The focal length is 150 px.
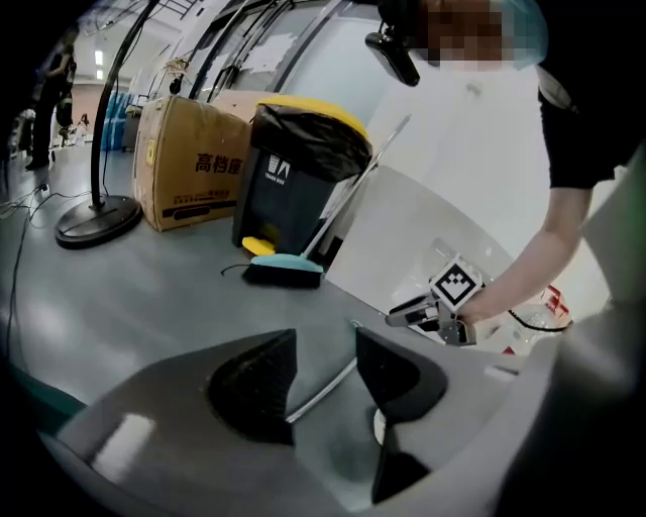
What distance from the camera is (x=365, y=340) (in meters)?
0.084

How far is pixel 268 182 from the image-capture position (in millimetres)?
419

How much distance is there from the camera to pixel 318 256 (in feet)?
2.580

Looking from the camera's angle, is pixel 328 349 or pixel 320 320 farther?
pixel 320 320

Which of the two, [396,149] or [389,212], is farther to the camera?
[396,149]

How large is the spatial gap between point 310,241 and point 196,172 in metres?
0.515

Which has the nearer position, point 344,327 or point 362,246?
point 344,327

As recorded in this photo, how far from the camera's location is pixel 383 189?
0.465m

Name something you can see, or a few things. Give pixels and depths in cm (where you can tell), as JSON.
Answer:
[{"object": "cardboard box", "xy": [187, 173]}, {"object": "handle", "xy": [324, 391], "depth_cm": 28.0}, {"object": "fan stand", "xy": [96, 217]}]

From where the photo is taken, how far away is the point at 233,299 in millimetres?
375

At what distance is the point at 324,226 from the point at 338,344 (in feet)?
1.189

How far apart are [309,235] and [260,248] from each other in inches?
7.53

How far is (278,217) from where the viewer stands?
46.0cm

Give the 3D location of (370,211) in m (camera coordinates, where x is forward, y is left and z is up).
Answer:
(0.504, -0.152, 0.164)

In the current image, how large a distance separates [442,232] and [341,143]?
0.422 meters

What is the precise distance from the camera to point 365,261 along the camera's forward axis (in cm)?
57.0

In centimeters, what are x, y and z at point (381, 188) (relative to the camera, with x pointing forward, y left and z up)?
(46.7, -18.0, 23.6)

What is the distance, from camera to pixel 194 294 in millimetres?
320
